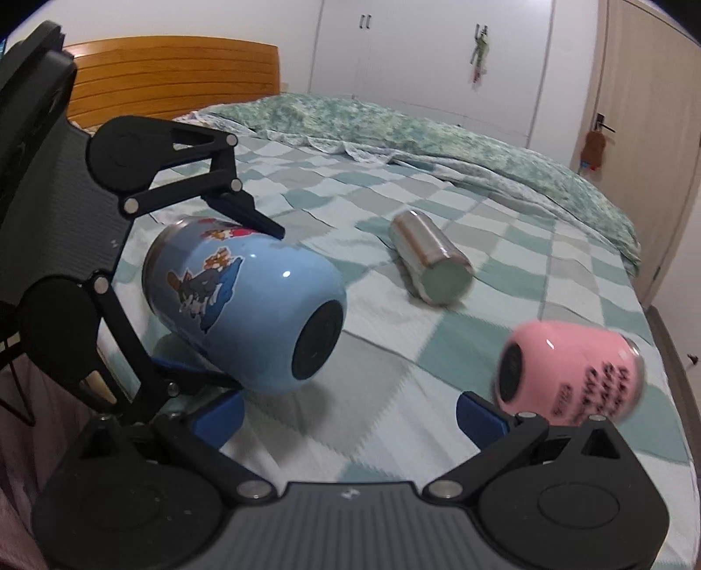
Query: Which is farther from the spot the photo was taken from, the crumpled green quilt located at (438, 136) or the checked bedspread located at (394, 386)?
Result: The crumpled green quilt lies farther out.
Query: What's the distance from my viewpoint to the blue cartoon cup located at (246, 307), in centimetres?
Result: I'd estimate 13.6 cm.
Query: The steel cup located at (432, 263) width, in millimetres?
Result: It's about 60 mm across.
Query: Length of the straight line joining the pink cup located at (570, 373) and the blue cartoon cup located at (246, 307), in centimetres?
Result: It's about 19.8 cm.
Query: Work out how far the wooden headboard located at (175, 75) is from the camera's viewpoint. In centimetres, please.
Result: It's 114.4 cm away.
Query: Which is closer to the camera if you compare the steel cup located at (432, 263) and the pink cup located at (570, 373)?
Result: The pink cup is in front.
